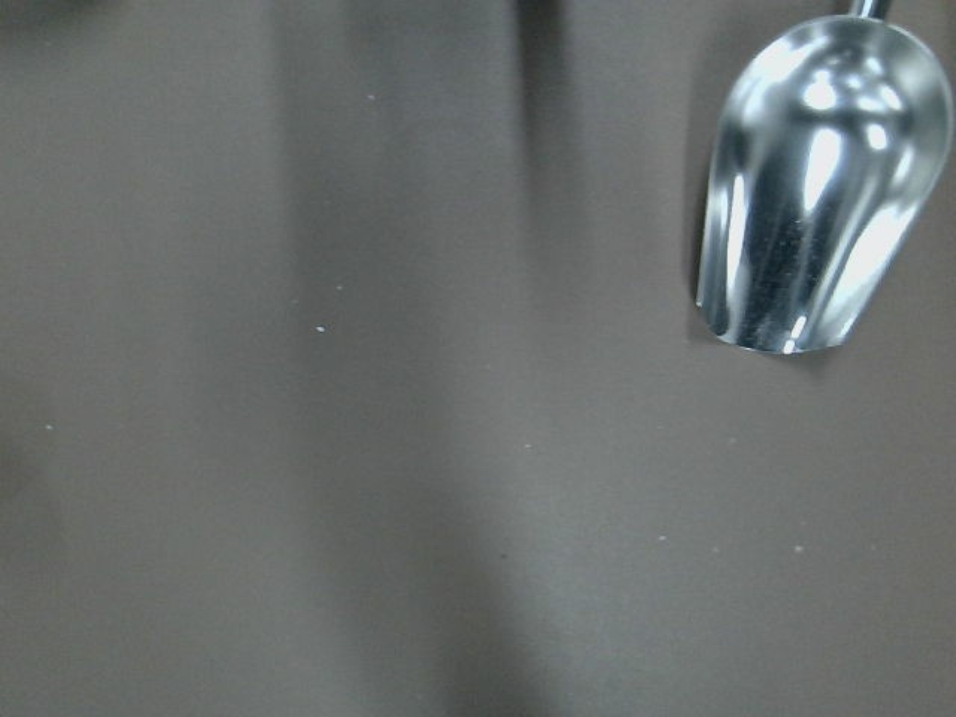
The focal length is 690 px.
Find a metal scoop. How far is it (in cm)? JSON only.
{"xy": [831, 150], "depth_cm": 30.9}
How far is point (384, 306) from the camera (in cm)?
34.9
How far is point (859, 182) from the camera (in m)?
0.31
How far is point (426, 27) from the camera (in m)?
0.34
